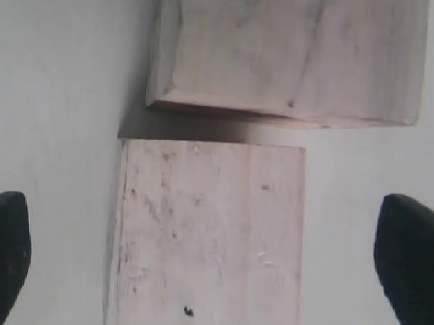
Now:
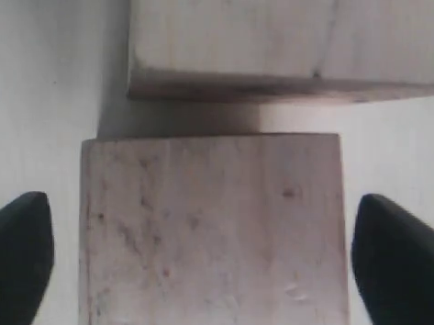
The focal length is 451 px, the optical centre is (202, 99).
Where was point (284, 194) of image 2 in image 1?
[262, 187]
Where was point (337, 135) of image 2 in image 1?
[303, 148]
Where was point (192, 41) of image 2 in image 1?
[209, 76]
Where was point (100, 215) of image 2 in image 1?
[132, 190]
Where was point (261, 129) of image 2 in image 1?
[247, 141]
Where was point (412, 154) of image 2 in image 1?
[366, 171]
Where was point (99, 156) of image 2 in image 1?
[134, 149]
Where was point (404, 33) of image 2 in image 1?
[352, 82]
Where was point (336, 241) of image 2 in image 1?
[296, 224]
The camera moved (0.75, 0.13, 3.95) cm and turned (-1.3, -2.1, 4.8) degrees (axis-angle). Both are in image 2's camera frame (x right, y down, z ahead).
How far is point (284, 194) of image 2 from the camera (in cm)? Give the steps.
Same point in image 1: (262, 187)
Lens distortion: small
With the camera's turn undone = (262, 187) rotated by (1.3, 2.1, -4.8) degrees = (285, 171)
Disparity in y = 171 − 194 = -23 px
Pixels from centre = 171 − 99 = 72 px
Depth = (focal length × move down − pixels from centre × move ahead) ÷ disparity = (451 × 0.13 − 72 × 3.95) ÷ (-23) = (58.63 − 284.4) ÷ (-23) = -225.77 ÷ (-23) = 9.8 cm
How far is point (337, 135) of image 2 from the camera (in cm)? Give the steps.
Same point in image 1: (303, 148)
Lens distortion: small
With the camera's turn undone = (303, 148) rotated by (1.3, 2.1, -4.8) degrees = (324, 129)
Disparity in x = 324 − 337 = -13 px
Pixels from centre = 324 − 202 = 122 px
Depth = (focal length × move right − pixels from centre × move ahead) ÷ disparity = (451 × 0.75 − 122 × 3.95) ÷ (-13) = (338.25 − 481.9) ÷ (-13) = -143.65 ÷ (-13) = 11.1 cm
